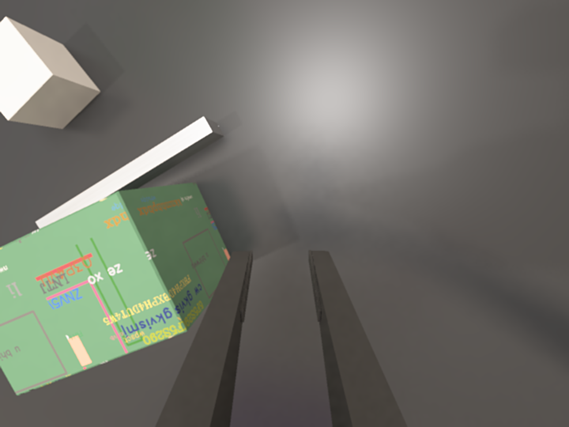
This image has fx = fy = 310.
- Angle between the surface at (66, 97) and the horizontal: 90 deg
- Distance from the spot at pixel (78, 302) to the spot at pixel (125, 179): 0.077 meters
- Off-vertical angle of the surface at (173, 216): 0 deg
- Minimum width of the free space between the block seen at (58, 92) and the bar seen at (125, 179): 0.049 meters
